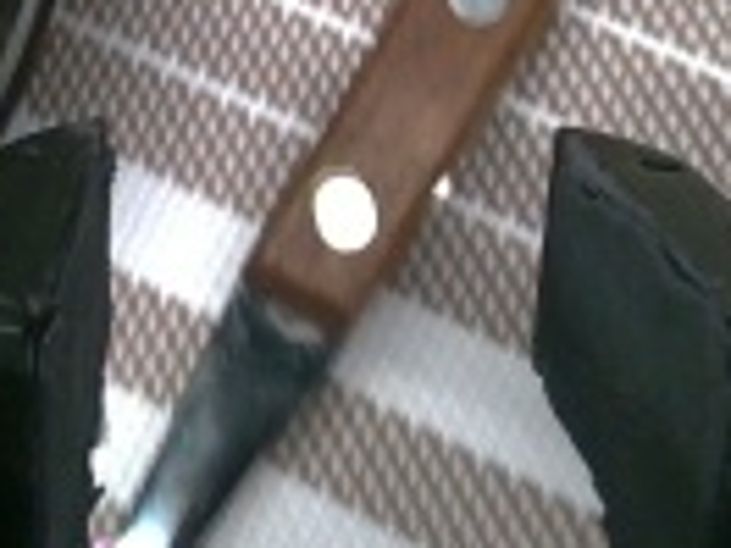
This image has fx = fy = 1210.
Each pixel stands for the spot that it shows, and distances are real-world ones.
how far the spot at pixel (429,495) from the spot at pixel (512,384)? about 1.5 centimetres
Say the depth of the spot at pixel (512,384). about 13.6 centimetres
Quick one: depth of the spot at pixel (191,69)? about 13.8 centimetres
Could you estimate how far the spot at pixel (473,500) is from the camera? about 13.5 centimetres
